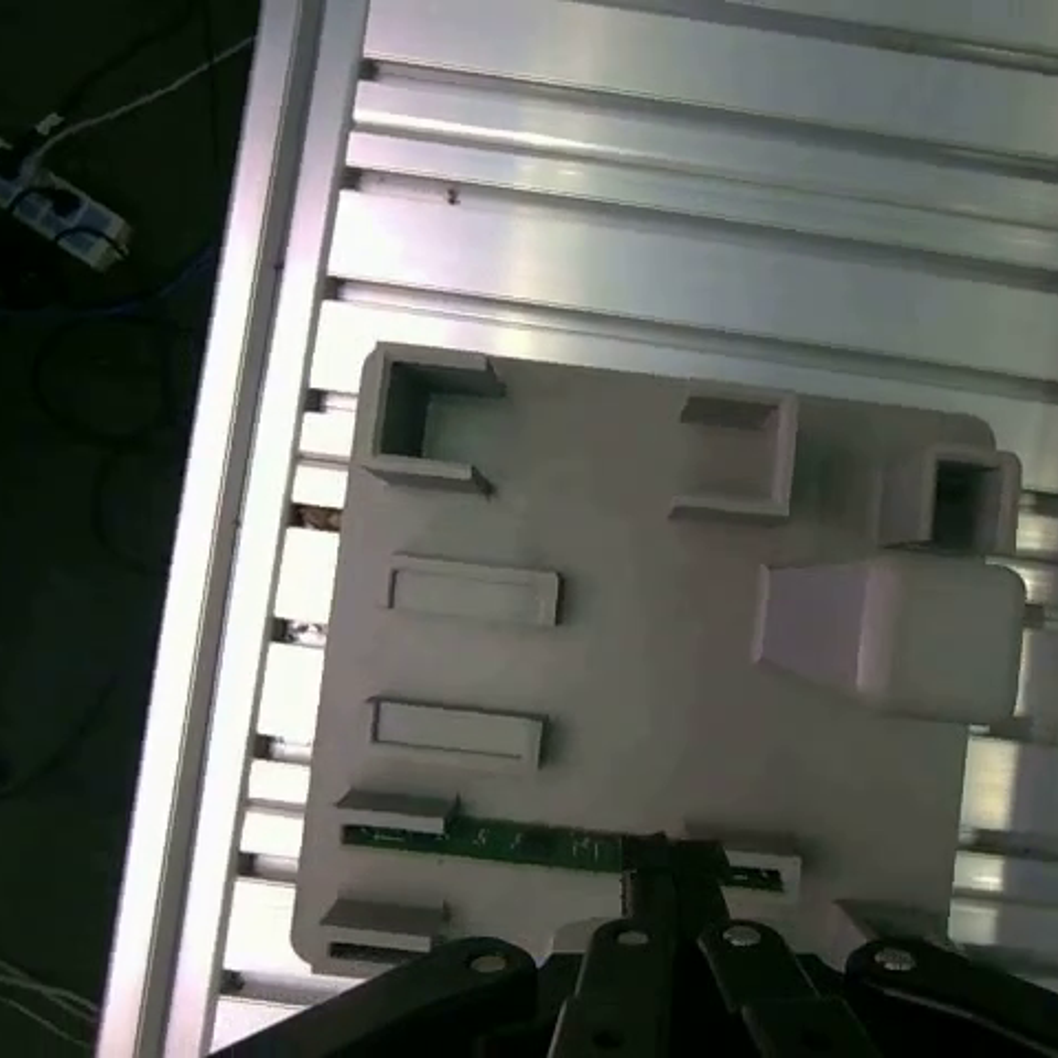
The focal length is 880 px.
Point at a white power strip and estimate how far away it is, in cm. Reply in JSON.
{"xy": [93, 232], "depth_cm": 111.5}
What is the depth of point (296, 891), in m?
0.287
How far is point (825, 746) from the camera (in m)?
0.295
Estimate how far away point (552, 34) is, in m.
0.309
